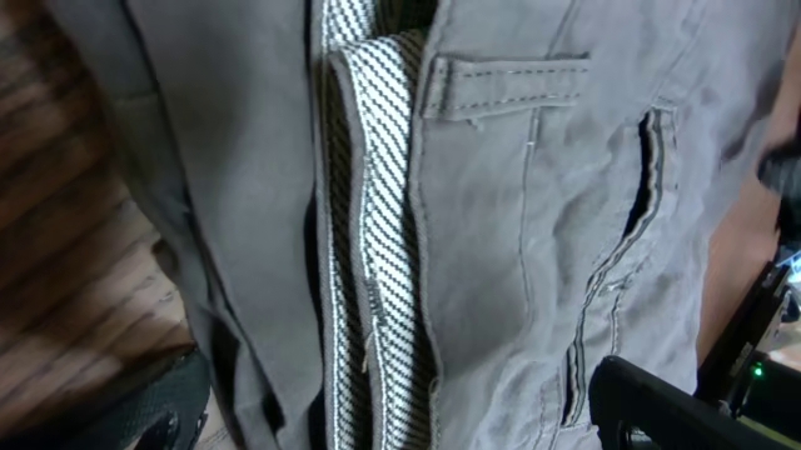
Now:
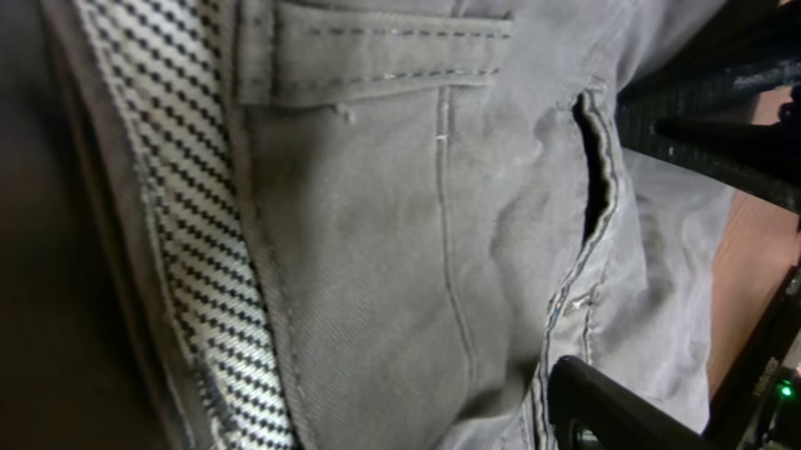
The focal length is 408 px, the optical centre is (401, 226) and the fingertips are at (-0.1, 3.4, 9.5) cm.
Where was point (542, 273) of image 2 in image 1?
[590, 254]
